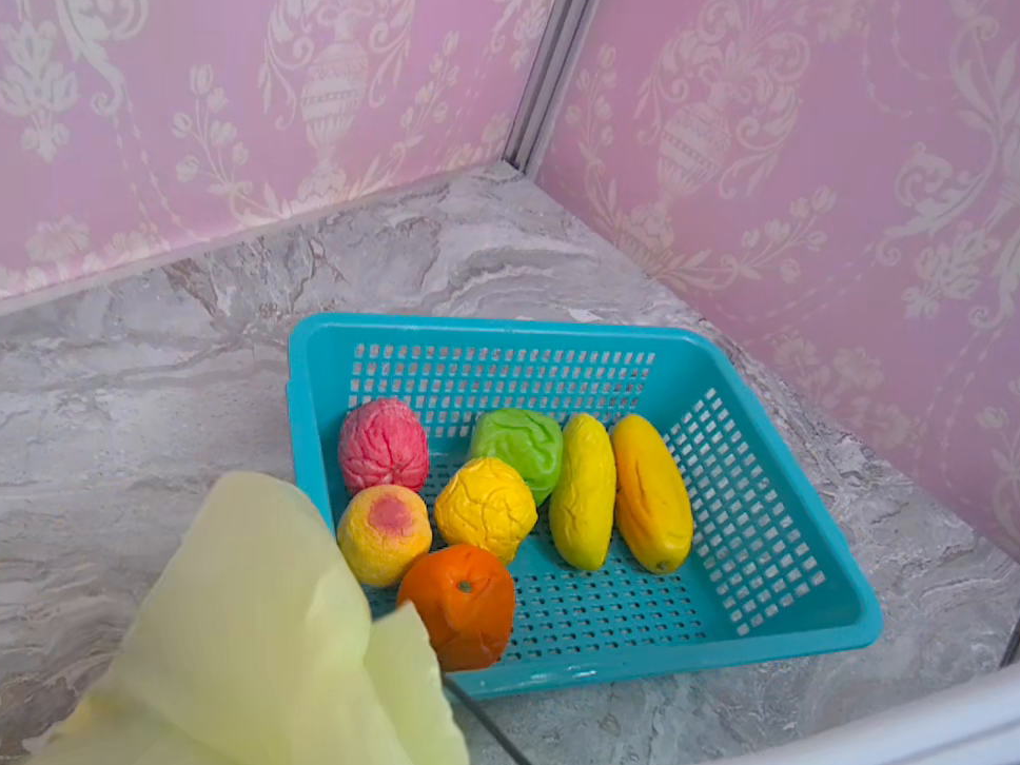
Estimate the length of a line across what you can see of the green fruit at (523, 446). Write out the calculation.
True span ≈ 6.8 cm
Edges: (482, 417), (560, 473)
Apparent span = sqrt((560 - 482)^2 + (473 - 417)^2) = 96 px
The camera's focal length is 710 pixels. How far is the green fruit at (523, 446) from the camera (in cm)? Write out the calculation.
Distance = focal length * true span / apparent span = 710 * 6.8 / 96 = 50.3 cm
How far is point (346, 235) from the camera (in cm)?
73.8
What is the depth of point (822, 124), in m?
0.708
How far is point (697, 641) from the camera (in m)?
0.522
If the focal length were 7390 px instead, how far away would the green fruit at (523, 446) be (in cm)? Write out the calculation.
Distance = focal length * true span / apparent span = 7390 * 6.8 / 96 = 523.5 cm
